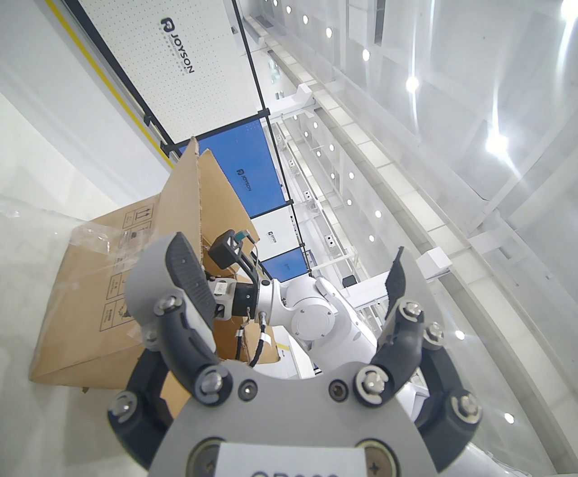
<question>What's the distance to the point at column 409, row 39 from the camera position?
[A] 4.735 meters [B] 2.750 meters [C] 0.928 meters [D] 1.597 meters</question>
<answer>A</answer>
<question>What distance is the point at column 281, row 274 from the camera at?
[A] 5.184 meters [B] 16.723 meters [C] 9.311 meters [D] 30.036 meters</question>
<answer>A</answer>
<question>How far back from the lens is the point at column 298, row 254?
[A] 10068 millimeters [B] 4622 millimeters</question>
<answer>B</answer>
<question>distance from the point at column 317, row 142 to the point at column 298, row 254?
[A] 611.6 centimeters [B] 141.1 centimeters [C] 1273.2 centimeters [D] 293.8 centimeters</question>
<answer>A</answer>
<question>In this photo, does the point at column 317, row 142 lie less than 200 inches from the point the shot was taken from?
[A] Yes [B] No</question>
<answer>B</answer>
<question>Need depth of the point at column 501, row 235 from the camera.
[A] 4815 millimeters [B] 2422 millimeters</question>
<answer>A</answer>
